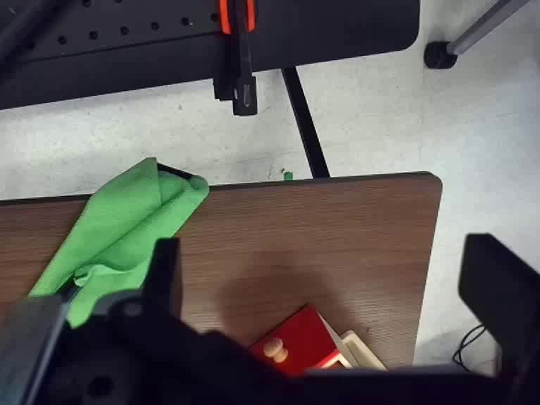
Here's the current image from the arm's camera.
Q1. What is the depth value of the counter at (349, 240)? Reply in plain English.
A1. Maybe 58.5 centimeters.

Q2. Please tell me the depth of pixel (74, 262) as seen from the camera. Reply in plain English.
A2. It's roughly 50.6 centimeters from the lens.

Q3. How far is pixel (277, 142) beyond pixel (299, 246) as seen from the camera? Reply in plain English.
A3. I'd say 72.4 centimeters.

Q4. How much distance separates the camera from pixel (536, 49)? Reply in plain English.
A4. Somewhere near 133.2 centimeters.

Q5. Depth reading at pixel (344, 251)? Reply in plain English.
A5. That's 58.8 centimeters.

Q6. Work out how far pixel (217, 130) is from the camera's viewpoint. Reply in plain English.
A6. Pixel (217, 130) sits about 124.9 centimeters away.

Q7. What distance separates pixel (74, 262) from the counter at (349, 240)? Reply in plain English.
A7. About 29.4 centimeters apart.

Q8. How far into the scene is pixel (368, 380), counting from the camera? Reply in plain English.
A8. 9.0 centimeters.

